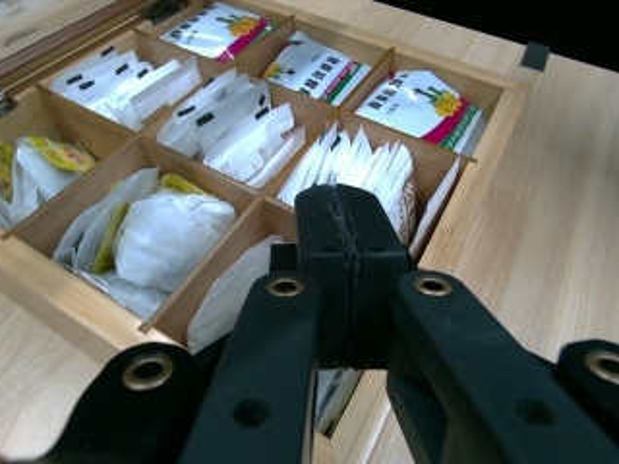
Q1. how far between the white tea bag at pixel x=329, y=385 and the wooden divider at pixel x=223, y=240
Answer in m.
A1. 0.067 m

Q2. How much farther away does pixel x=206, y=76 sit than pixel x=140, y=234 in m?
A2. 0.067 m

Q3. How far off is the white tea bag at pixel x=329, y=385 from whoever took this picture in m?
A3. 0.149 m

Q4. For this image, determine the depth of the wooden divider at pixel x=223, y=240. Answer in m.
A4. 0.162 m

Q5. What depth would a depth sensor at the camera report for pixel x=318, y=254 in m?
A5. 0.089 m

Q6. What's the camera's distance to pixel x=399, y=174 in m?
A6. 0.196 m

Q7. the depth at pixel x=538, y=304 in m?
A7. 0.235 m

